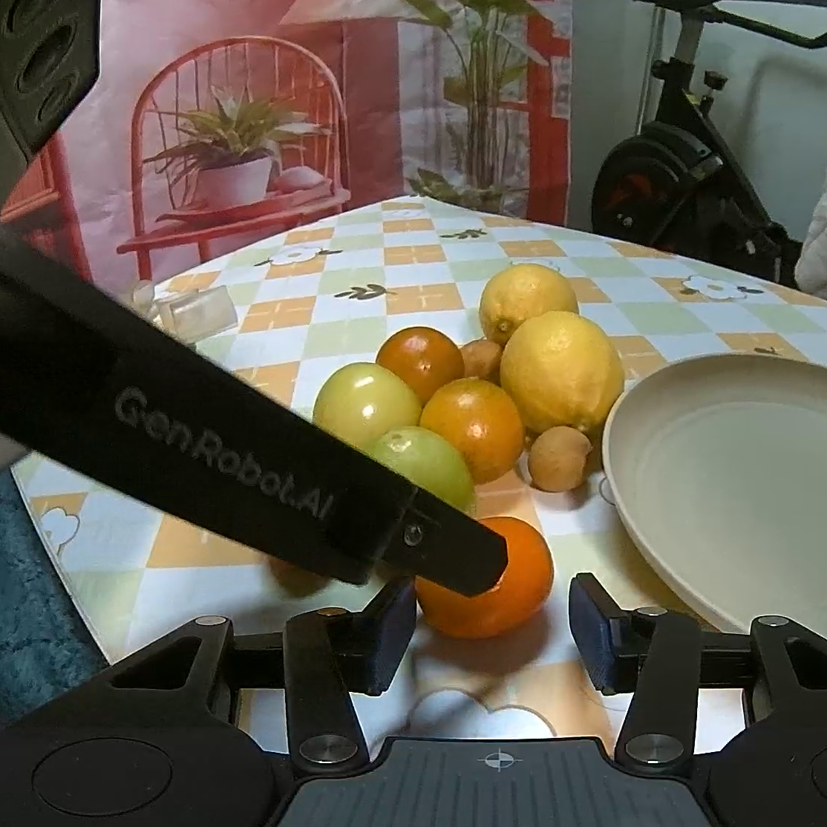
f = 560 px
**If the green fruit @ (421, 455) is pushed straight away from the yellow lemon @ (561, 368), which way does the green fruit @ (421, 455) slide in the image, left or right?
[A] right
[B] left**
B

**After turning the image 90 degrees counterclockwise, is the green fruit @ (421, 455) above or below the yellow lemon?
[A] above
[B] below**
B

